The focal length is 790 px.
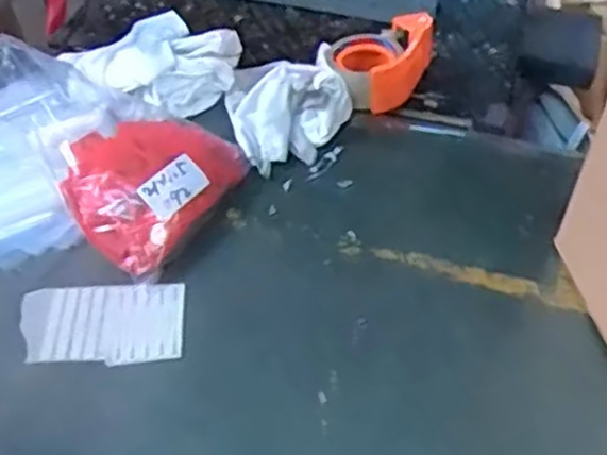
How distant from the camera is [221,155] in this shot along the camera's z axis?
2.714 feet

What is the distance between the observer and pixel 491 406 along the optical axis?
26.24 inches

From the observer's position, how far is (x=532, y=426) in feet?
2.139

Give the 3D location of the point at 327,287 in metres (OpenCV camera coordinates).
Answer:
(0.023, 0.056, 0.739)

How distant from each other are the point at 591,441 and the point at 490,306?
0.488ft

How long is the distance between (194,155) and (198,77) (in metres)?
0.138

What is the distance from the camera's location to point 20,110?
86.4 cm

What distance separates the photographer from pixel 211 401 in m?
0.670

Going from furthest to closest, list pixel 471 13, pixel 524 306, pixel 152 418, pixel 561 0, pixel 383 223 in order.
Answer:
pixel 561 0 > pixel 471 13 > pixel 383 223 > pixel 524 306 > pixel 152 418

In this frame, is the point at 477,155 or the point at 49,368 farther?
the point at 477,155

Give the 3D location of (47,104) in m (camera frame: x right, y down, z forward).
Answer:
(-0.283, -0.136, 0.859)

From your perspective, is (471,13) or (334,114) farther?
(471,13)

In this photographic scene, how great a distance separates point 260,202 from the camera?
0.820 meters

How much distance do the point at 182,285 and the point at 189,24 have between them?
1.430ft

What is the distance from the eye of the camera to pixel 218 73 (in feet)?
2.914

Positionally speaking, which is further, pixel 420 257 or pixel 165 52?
pixel 165 52

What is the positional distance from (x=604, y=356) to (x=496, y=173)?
22.6 cm

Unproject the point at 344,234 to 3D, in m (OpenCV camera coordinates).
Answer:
(0.041, 0.007, 0.778)

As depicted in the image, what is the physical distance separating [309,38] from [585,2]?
1.584ft

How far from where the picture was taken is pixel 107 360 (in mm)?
701

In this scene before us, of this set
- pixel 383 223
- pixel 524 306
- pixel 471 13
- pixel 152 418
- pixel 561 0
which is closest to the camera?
pixel 152 418

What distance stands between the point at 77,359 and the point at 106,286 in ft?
0.269

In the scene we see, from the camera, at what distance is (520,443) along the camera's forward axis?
0.643 metres
